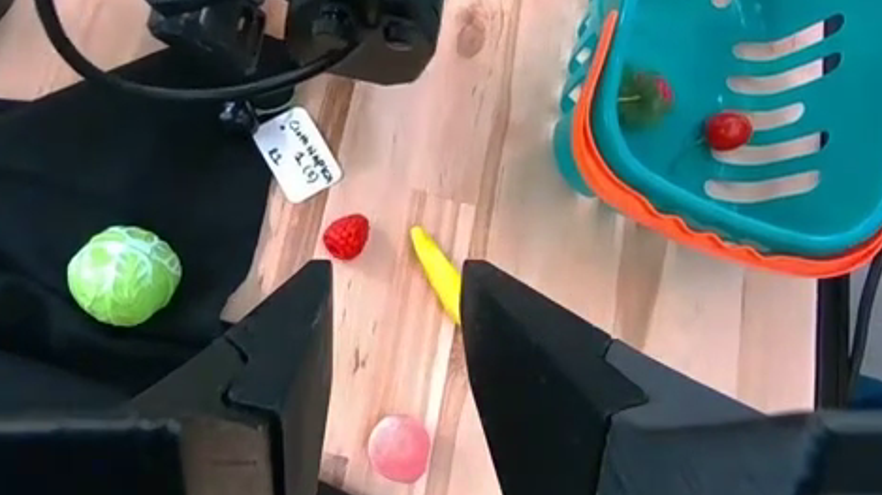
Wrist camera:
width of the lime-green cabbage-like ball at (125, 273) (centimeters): 4.8
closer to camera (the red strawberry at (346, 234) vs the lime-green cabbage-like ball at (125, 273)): lime-green cabbage-like ball
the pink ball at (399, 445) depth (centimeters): 31.6
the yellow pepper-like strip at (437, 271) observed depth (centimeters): 34.4
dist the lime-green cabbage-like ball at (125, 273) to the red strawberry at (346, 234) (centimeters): 11.6
